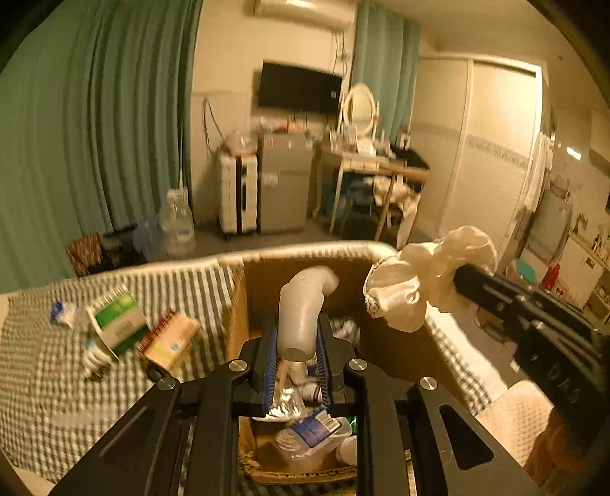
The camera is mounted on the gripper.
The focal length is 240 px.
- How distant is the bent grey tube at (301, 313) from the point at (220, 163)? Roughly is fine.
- About 1.6 m.
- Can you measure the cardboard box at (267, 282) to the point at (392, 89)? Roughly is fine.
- About 2.4 m.
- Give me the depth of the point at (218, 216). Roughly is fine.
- About 1.8 m.
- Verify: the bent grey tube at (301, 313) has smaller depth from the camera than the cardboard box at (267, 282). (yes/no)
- Yes.
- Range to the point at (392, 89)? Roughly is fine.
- About 1.7 m.
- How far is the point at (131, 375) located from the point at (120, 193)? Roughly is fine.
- About 1.9 m.
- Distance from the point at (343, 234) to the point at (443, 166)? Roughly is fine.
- About 1.2 m.
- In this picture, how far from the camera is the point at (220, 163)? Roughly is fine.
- About 1.4 m.
